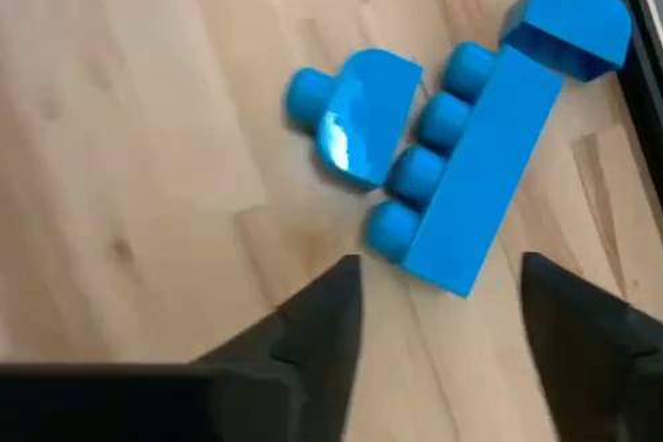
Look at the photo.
* **the blue blocks near x=476, y=157 left/right from fingers (centimeters):** 3 right
* **the blue blocks near x=476, y=157 along-axis offset from fingertips (centimeters):** 12
